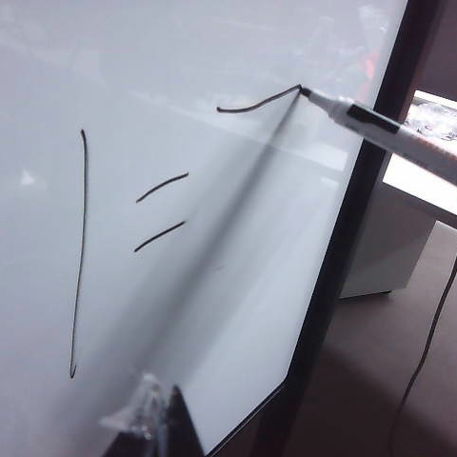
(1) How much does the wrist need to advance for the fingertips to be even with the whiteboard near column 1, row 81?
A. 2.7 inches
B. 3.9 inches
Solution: A.
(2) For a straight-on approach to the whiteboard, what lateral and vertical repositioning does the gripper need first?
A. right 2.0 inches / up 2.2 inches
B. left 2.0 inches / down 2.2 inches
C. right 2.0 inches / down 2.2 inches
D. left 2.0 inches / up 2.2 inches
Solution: D.
